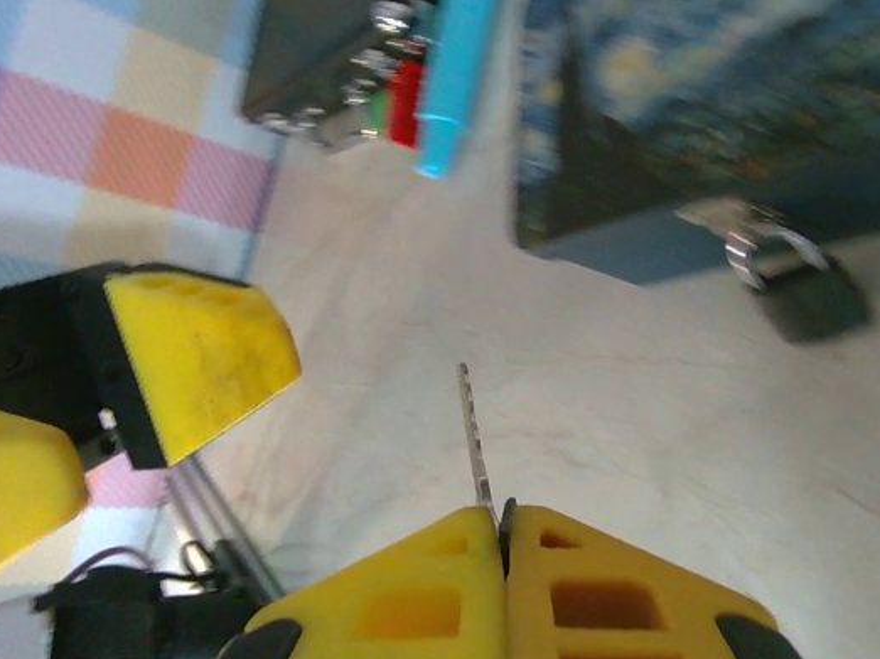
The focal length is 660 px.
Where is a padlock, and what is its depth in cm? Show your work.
Pixel: (811, 299)
Edges: (761, 306), (827, 254)
Span in the image = √((827 − 761)² + (306 − 254)²) = 84 px
Real span ≈ 2.8 cm
Depth = focal length × real span ÷ span in the image = 660 × 2.8 ÷ 84 = 22.0 cm
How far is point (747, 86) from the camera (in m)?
0.20
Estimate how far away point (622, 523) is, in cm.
28.7
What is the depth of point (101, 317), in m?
0.19
